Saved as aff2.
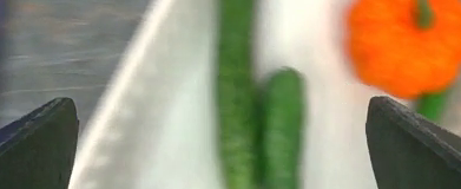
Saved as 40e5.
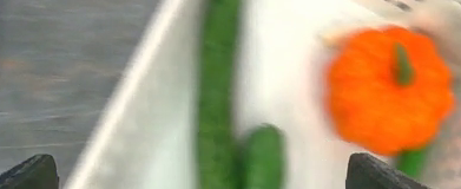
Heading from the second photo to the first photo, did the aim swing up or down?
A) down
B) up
A
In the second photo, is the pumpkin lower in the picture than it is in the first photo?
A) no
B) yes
B
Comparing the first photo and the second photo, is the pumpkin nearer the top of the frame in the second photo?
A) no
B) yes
A
